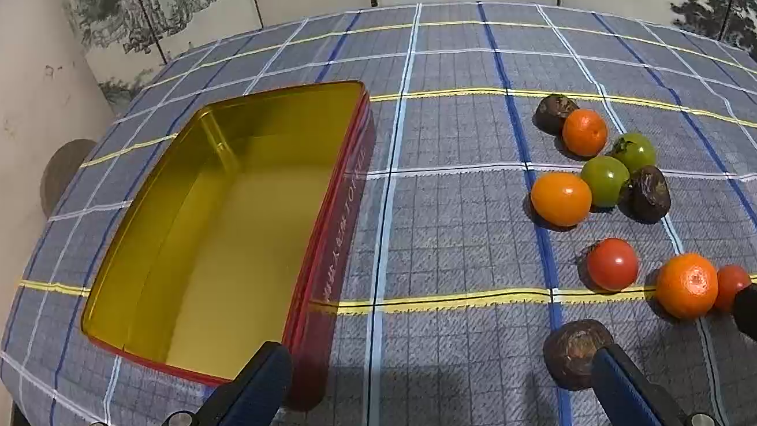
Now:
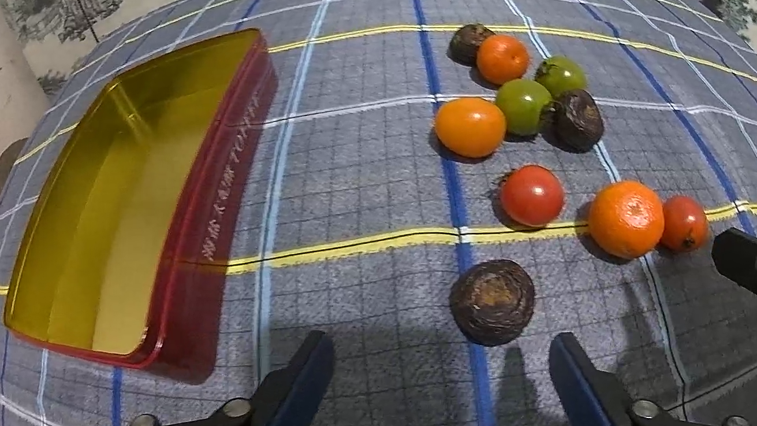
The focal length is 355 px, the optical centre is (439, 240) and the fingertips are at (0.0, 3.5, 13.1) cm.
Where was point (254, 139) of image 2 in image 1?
[360, 189]
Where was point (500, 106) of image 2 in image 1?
[587, 180]
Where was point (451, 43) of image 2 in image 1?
[537, 111]
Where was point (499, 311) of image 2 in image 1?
[587, 362]
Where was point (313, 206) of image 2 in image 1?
[422, 260]
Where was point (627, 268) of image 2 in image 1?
[685, 328]
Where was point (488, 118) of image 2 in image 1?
[578, 193]
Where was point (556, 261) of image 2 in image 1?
[628, 321]
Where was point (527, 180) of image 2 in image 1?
[610, 251]
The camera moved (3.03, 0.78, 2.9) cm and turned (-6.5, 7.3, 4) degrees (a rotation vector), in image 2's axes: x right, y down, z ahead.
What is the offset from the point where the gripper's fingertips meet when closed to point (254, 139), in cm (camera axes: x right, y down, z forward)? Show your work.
In image 1: (360, 189)
Lens distortion: too large to triangulate
Depth: about 19.9 cm
Right of the camera: about -11.9 cm
Down from the camera: about -6.5 cm
Offset = (right, down, depth) - fingertips = (-11.9, -6.5, 19.9) - (0.0, 3.5, 13.1) = (-11.9, -10.0, 6.8) cm
If I closed now, would that point be between the fingertips? no
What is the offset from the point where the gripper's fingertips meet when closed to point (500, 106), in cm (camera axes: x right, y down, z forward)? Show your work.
In image 1: (587, 180)
Lens distortion: too large to triangulate
Depth: about 19.3 cm
Right of the camera: about 3.5 cm
Down from the camera: about -7.8 cm
Offset = (right, down, depth) - fingertips = (3.5, -7.8, 19.3) - (0.0, 3.5, 13.1) = (3.5, -11.3, 6.2) cm
If I closed now, would that point be between the fingertips? no
